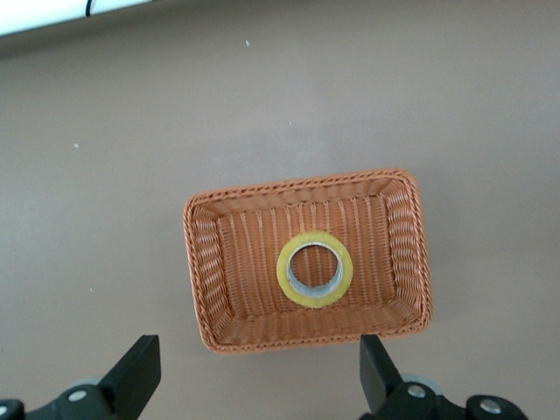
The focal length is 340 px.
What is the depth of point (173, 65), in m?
0.557
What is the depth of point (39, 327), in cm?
58.6
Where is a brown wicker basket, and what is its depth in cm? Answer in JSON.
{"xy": [238, 227], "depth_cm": 55.2}
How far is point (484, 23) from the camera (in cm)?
52.8
